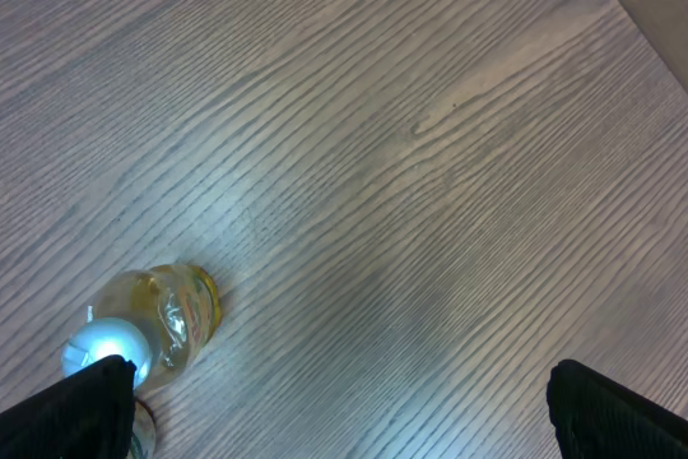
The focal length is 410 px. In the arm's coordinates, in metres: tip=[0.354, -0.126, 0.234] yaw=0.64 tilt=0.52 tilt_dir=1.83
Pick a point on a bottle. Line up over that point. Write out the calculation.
Bottle: pixel (153, 320)
Spot straight below the gripper: (290, 286)
Gap right in the image ≈ -0.068 m
Gap up in the image ≈ -0.002 m
Image right, in the arm's axes = (cos(yaw), sin(yaw)) = (cos(0.64), sin(0.64)) = (0.802, 0.597)
Image up, in the arm's axes = (-sin(yaw), cos(yaw)) = (-0.597, 0.802)
Move = gap right × image right + gap up × image up = -0.068 × (0.802, 0.597) + (-0.002) × (-0.597, 0.802) = (-0.053, -0.042) m
Target = tip + move = (0.354, -0.126) + (-0.053, -0.042) = (0.301, -0.168) m
Distance to move = √((-0.053)² + (-0.042)²) = 0.068 m
Lined up to begin with (within 0.02 m)? 0.068 ≥ 0.02, so no
